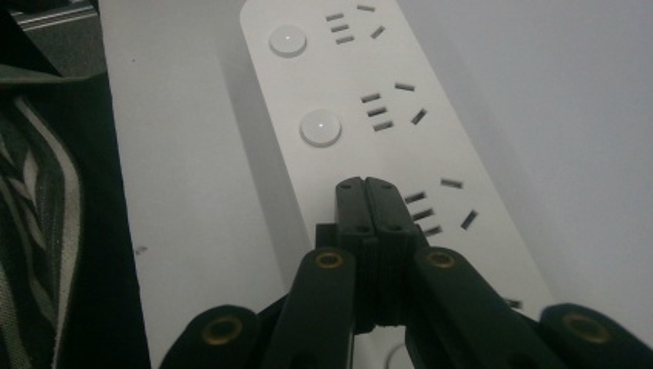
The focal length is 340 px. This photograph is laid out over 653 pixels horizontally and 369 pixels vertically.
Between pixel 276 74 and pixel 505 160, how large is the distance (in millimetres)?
112

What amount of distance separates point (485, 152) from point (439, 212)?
0.202 ft

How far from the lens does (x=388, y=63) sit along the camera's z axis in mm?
135

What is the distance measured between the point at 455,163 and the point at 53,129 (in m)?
0.278

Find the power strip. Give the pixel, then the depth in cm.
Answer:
(362, 116), 12.7 cm

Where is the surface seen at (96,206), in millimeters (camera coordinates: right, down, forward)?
(-155, 15, 224)

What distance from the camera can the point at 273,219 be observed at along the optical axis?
14.6 centimetres

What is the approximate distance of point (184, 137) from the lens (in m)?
0.159

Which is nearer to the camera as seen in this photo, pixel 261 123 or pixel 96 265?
pixel 261 123

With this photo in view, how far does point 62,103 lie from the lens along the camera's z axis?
0.865ft

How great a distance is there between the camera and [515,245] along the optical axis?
11.1 centimetres

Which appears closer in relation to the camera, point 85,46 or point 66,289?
point 66,289

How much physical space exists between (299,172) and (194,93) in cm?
8.5

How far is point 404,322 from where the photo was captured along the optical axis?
0.243 feet

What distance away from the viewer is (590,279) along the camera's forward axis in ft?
0.456

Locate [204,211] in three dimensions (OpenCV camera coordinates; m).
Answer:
(-0.054, 0.012, 0.147)

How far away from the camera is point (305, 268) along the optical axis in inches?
2.56

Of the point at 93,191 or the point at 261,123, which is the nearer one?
the point at 261,123
